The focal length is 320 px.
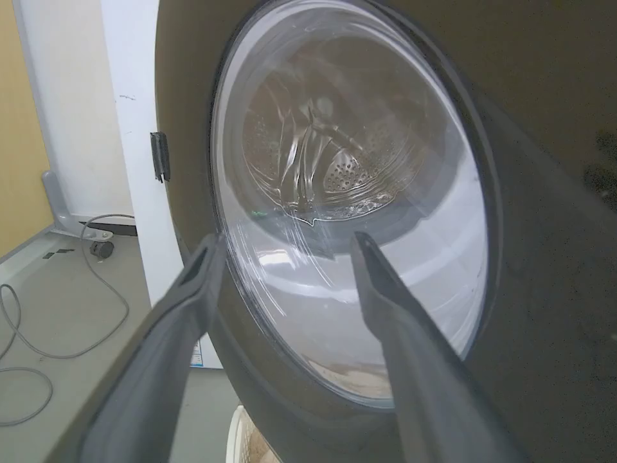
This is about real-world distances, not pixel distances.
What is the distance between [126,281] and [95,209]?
1.095 ft

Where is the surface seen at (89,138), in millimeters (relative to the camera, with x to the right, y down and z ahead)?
(-670, -283, 906)

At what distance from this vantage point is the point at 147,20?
1.112 feet

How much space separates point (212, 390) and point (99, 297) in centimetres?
44.4

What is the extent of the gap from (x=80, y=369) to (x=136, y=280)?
0.967 feet

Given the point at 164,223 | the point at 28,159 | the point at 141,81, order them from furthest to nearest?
1. the point at 28,159
2. the point at 164,223
3. the point at 141,81

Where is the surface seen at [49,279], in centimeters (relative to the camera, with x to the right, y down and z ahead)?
(-75.2, 14.0, 85.8)

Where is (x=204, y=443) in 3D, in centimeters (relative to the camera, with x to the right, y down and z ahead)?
(-18.1, 36.6, 53.2)

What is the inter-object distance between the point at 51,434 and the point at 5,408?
12.6cm

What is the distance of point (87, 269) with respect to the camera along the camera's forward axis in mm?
909

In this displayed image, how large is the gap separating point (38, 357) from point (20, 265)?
38.7 centimetres

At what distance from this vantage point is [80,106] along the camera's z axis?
2.811 feet

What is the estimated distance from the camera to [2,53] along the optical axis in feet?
2.308

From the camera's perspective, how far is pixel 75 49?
78.1 centimetres

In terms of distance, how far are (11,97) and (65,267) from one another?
1.623ft

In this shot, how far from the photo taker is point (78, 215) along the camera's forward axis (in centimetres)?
102.9

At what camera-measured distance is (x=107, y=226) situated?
104.0 centimetres

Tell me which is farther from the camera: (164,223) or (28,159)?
(28,159)

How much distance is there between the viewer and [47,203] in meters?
0.921

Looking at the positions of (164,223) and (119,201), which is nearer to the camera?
(164,223)

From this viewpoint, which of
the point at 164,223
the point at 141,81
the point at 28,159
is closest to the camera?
the point at 141,81

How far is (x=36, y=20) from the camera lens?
2.426ft
